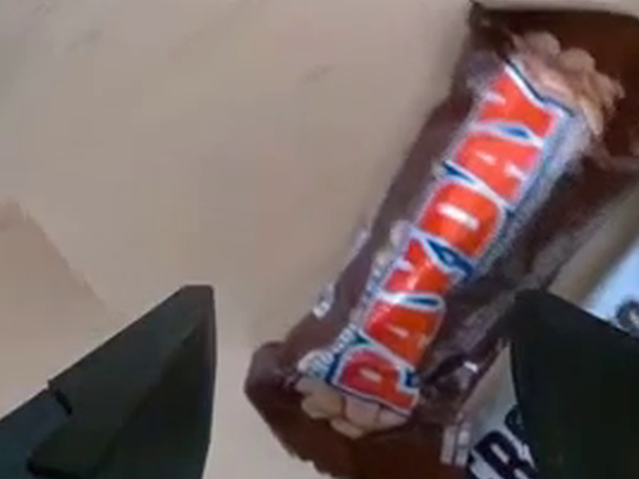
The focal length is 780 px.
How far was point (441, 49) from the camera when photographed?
13.2 cm

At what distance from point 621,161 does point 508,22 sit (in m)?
0.028

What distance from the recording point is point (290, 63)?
131mm

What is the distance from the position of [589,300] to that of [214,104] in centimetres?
7.3

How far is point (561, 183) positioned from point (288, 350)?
53mm

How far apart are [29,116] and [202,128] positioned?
0.029 meters

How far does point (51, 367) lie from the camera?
141mm

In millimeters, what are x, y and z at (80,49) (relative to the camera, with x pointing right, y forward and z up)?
(-40, 129, 32)

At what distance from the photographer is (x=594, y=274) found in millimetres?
140

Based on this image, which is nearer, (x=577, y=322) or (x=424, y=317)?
(x=577, y=322)

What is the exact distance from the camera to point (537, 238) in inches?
4.77

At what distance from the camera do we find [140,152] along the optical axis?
0.437 ft

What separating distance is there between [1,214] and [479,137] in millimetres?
82

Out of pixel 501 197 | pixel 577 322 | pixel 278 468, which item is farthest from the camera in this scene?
pixel 278 468

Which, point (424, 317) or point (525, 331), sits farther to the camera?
point (424, 317)

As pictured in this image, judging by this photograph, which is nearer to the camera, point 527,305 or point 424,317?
point 527,305

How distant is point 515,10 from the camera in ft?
0.396

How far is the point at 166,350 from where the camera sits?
0.274 feet

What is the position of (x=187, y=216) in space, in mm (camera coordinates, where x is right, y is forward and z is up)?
(-23, 136, 4)

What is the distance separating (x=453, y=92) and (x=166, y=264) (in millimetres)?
58

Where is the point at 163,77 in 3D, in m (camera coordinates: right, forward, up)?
(-0.026, 0.131, 0.028)

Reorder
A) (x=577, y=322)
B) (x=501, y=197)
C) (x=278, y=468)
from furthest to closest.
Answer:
(x=278, y=468), (x=501, y=197), (x=577, y=322)

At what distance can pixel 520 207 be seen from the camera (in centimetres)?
12.0
